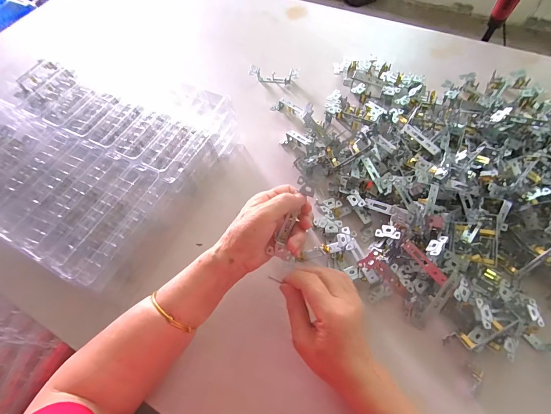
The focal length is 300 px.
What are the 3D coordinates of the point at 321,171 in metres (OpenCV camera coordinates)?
(0.081, -0.062, 0.517)

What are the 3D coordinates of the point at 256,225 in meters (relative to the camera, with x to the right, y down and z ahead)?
(-0.022, 0.021, 0.336)

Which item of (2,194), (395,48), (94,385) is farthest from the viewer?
(395,48)

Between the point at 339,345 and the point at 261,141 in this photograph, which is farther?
the point at 261,141

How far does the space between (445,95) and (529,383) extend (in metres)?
0.46

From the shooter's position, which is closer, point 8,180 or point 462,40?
point 8,180

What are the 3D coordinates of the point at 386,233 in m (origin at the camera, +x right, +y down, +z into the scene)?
(0.155, 0.037, 0.416)

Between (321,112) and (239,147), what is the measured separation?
17.9cm

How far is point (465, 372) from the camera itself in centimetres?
36.3

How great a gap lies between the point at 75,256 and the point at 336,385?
1.167 ft

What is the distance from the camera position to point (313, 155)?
0.49 meters

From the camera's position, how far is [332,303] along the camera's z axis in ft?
1.03

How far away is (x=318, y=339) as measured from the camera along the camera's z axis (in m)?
0.31

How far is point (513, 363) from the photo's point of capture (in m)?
0.36

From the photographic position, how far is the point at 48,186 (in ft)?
1.45

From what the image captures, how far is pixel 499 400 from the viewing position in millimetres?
350

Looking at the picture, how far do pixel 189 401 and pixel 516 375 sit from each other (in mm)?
405

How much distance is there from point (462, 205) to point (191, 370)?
0.45m

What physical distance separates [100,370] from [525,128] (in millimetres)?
689

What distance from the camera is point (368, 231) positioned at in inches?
18.27

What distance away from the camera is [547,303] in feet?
1.32

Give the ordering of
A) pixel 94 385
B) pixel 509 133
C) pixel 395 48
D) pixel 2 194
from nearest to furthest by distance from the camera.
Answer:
1. pixel 94 385
2. pixel 2 194
3. pixel 509 133
4. pixel 395 48

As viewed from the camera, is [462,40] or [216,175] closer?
[216,175]
